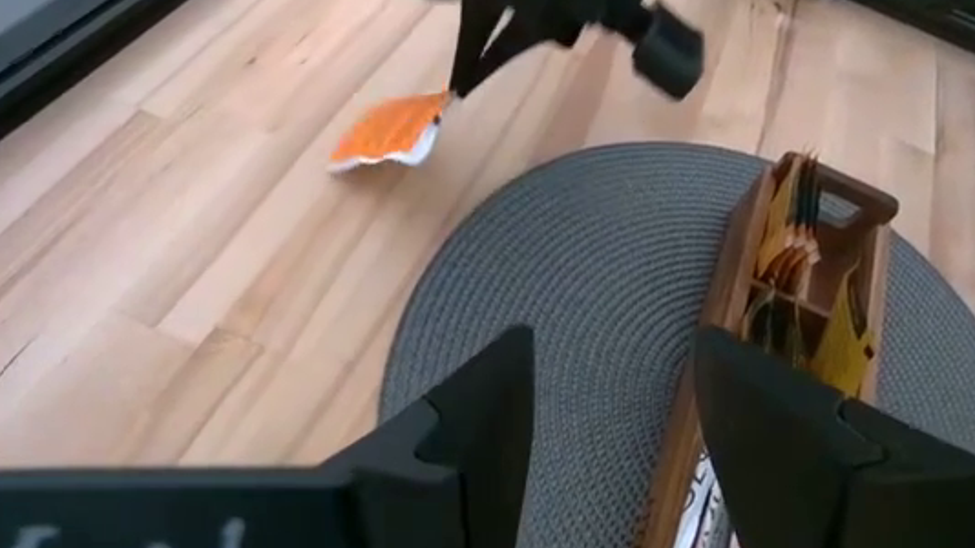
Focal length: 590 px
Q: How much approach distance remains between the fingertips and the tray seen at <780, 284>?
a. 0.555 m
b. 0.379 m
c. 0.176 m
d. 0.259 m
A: c
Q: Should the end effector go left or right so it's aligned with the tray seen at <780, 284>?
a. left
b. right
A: b
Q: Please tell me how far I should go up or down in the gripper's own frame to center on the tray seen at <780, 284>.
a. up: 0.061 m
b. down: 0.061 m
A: b
